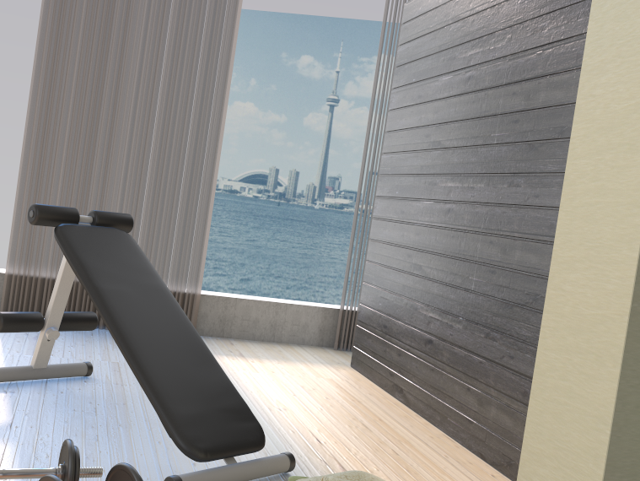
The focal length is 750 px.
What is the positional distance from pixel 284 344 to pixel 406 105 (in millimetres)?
1715

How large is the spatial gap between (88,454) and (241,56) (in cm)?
3412

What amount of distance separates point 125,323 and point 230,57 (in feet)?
7.94

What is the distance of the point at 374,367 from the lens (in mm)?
4072

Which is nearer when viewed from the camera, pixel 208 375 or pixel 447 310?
pixel 208 375

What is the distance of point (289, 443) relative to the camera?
2807 millimetres

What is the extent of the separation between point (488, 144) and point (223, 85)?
1.93 metres

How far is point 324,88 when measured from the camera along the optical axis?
34233 mm

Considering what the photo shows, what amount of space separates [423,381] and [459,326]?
0.40 m

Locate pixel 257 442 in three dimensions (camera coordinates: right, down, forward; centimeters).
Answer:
(-20, 65, 240)

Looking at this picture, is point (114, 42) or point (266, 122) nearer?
point (114, 42)

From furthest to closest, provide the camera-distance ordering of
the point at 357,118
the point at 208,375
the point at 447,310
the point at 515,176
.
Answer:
the point at 357,118 → the point at 447,310 → the point at 515,176 → the point at 208,375

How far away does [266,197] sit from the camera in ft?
114

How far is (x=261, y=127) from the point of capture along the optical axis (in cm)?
3488

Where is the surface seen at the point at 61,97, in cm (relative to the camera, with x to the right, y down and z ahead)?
(-148, -82, 426)

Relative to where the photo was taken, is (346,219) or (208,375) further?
(346,219)

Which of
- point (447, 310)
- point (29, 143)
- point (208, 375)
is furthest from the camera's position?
point (29, 143)

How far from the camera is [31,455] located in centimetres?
231

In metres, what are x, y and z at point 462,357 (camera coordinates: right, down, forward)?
(0.61, 0.50, 3.20)

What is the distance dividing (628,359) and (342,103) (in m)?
33.6

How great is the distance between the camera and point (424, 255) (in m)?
3.67

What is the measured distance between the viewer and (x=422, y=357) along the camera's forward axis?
356 centimetres

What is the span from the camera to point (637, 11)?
112 centimetres
